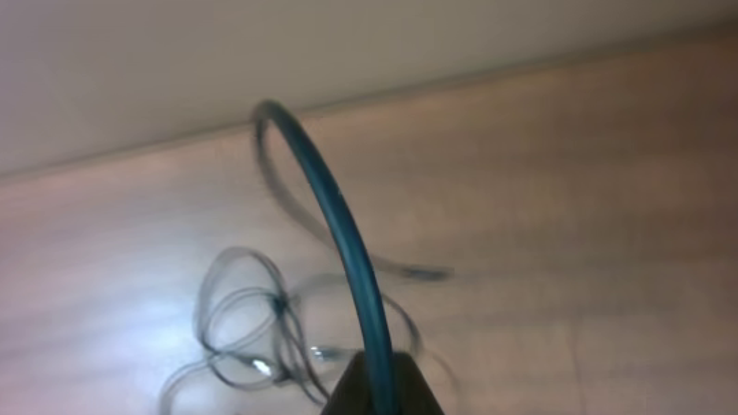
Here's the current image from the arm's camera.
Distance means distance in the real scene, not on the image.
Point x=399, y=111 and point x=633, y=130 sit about 26 cm from each other.
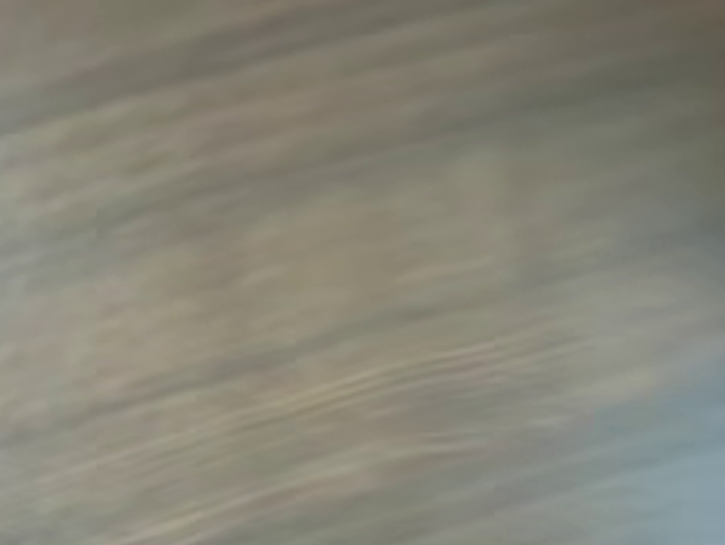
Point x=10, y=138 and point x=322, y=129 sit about 10 cm from each other.
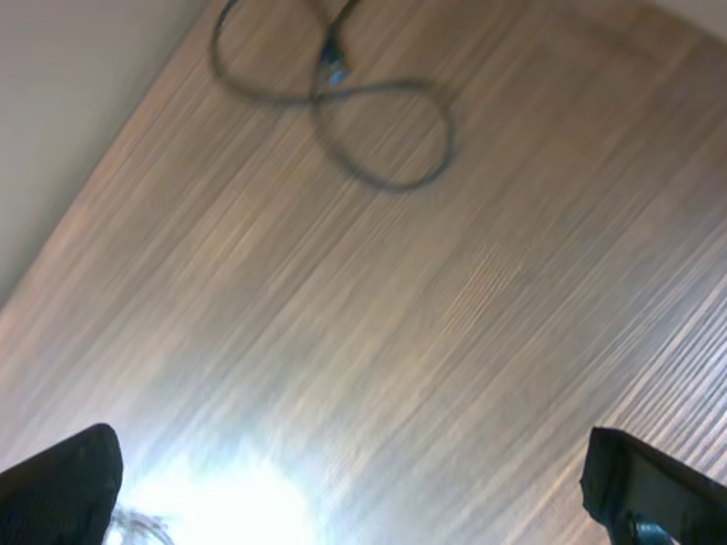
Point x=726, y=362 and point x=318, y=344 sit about 31 cm from each other.
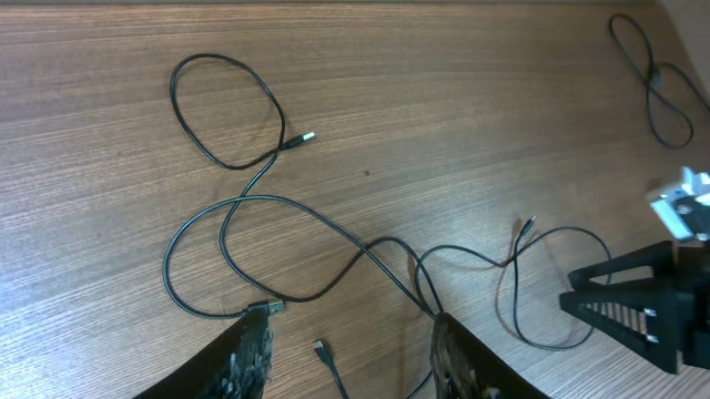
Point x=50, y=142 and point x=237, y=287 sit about 19 cm from each other.
